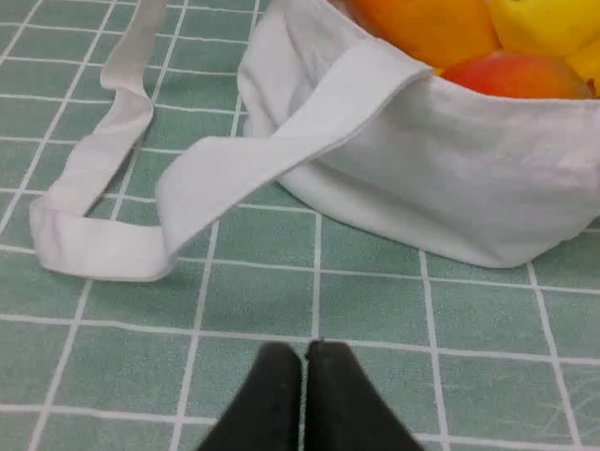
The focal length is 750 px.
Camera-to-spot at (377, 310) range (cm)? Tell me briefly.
30.6 cm from the camera.

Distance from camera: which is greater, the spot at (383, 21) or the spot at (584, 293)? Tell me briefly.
The spot at (383, 21) is further away.

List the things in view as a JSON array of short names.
["white cloth bag", "bag strap", "orange, yellow and red fruit", "green surface with white grid lines", "black gripper fingers"]

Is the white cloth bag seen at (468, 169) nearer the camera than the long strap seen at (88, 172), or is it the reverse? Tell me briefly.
The white cloth bag is closer to the camera.

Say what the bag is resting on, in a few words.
A green surface with white grid lines

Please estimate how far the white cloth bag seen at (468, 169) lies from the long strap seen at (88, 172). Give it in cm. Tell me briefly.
That's roughly 17.8 cm.

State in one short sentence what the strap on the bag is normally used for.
It is used to carry the bag by hand or over the shoulder.

